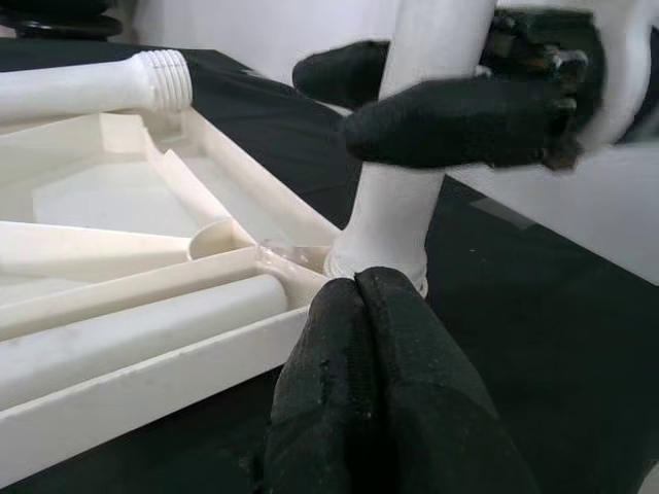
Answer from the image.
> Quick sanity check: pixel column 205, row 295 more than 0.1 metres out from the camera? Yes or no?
yes
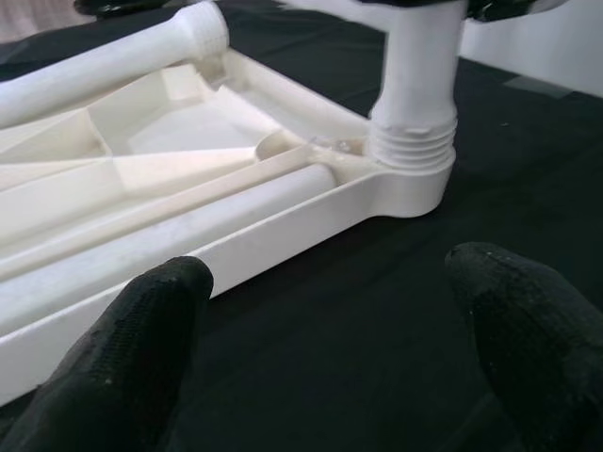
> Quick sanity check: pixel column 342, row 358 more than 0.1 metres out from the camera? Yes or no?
yes
